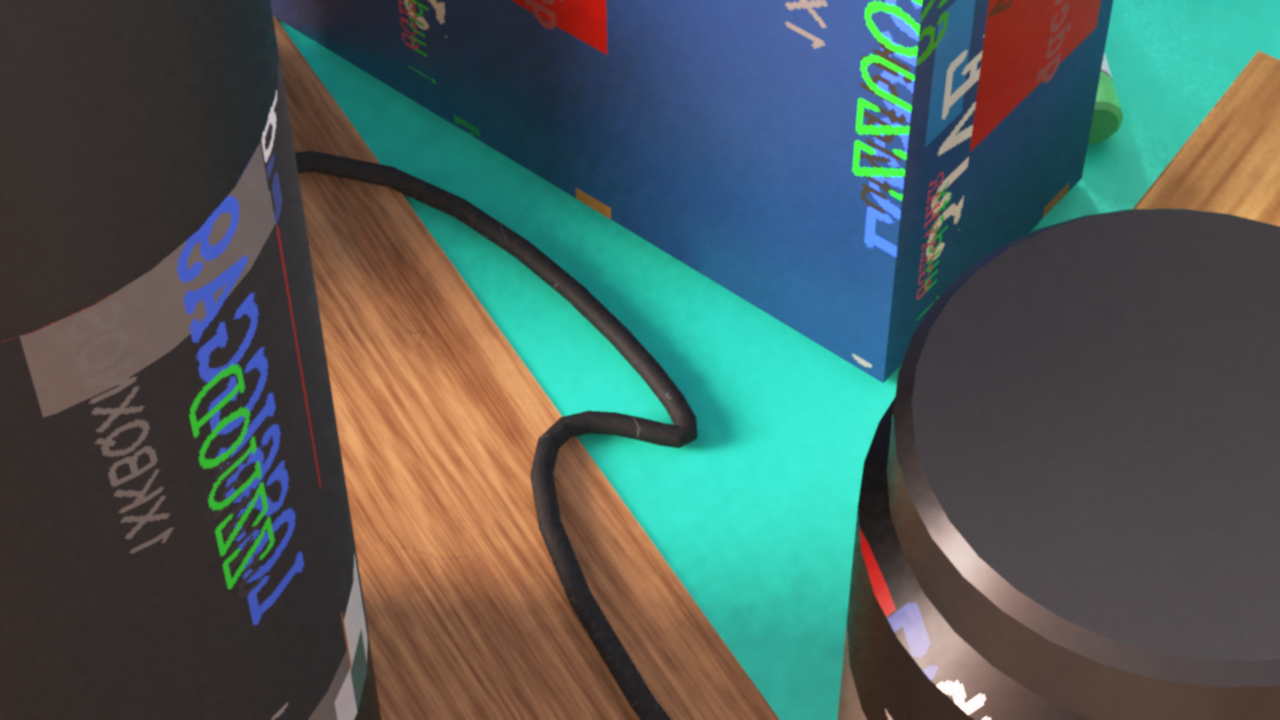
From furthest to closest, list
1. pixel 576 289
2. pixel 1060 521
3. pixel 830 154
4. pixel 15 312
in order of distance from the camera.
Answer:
pixel 576 289
pixel 830 154
pixel 1060 521
pixel 15 312

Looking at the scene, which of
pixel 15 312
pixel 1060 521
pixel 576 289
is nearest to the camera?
pixel 15 312

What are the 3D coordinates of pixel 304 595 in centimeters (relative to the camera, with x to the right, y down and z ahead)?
(-4.1, 2.9, 32.3)

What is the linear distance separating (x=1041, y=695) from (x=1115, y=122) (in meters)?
0.20

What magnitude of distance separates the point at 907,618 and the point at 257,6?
104mm

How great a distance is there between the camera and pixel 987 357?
30.8 centimetres

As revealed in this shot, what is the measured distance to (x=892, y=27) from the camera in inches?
15.11

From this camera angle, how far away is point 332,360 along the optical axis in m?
0.45

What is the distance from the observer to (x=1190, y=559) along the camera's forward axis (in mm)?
290

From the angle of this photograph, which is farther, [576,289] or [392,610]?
[576,289]

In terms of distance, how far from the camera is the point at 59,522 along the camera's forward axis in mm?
278

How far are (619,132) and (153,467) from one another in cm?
18.1

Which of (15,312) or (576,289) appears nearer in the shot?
(15,312)

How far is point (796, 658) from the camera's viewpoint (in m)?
0.41

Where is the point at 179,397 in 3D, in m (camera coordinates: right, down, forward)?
(-0.048, 0.004, 0.276)

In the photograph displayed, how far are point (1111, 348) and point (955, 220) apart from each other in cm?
12.4

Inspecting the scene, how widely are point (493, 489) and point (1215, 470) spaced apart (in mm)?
160

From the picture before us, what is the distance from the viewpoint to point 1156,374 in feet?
1.00

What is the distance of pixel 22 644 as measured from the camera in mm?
292

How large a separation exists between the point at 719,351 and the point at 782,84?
2.26 inches

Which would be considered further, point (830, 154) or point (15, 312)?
point (830, 154)

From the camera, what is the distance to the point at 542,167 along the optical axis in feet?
1.54

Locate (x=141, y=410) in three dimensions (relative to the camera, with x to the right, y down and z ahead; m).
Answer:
(-0.051, 0.005, 0.273)
